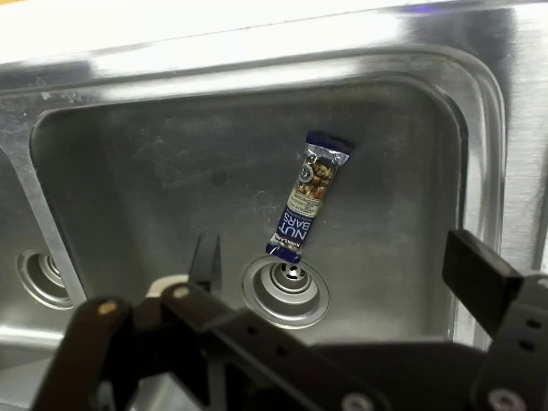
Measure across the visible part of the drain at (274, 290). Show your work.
Actual size ≈ 11.2 cm
Opposite edges: (242, 285), (328, 301)
Size in pixels = √((328 - 242)² + (301 - 285)²) = 87 px
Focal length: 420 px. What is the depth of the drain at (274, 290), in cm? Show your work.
Depth = focal length · actual size / size in pixels = 420 · 11.2 / 87 = 54.1 cm
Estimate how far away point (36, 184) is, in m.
0.387
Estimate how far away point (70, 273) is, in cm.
43.2
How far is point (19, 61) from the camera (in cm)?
32.7
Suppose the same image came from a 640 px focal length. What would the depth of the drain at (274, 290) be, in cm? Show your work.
Depth = focal length · actual size / size in pixels = 640 · 11.2 / 87 = 82.4 cm
